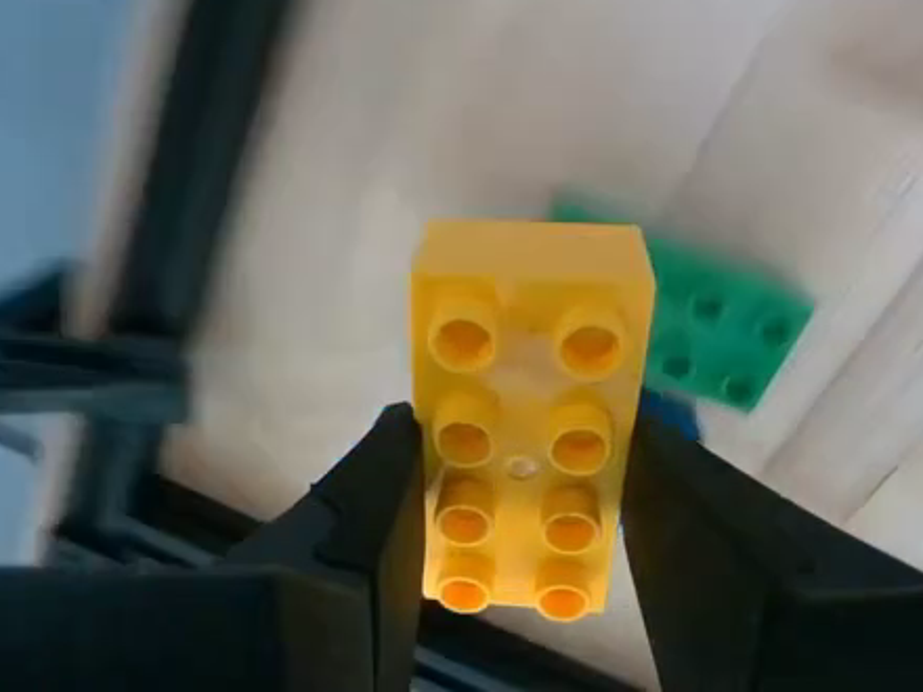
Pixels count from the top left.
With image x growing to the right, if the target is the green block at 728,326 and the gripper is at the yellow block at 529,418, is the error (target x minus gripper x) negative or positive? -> positive
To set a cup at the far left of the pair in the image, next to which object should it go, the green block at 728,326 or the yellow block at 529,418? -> the yellow block
